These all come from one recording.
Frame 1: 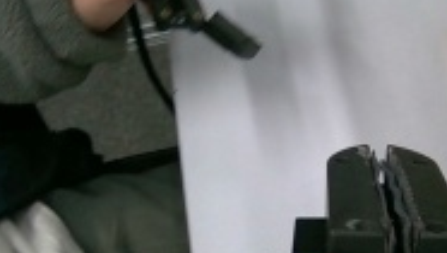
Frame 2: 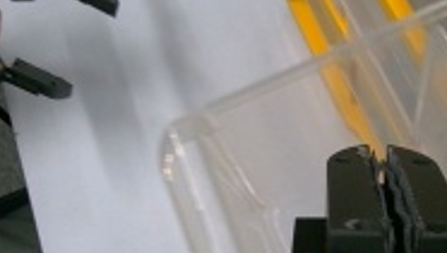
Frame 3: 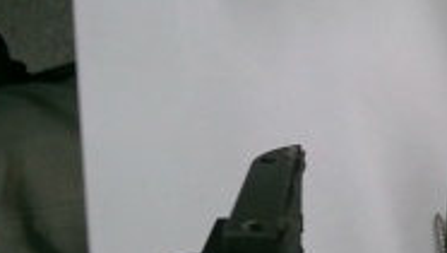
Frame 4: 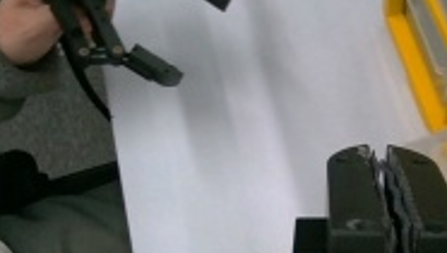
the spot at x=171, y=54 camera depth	55 cm
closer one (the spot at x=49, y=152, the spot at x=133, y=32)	the spot at x=133, y=32
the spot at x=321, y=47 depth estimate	51 cm
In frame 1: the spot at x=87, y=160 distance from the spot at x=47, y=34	25 cm
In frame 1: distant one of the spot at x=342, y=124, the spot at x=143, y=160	the spot at x=143, y=160
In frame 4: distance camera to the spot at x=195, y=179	47 cm
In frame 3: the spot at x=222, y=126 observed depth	20 cm
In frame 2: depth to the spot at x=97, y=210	46 cm
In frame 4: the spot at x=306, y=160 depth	45 cm
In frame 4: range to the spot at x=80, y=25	39 cm
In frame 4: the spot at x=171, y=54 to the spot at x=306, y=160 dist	18 cm
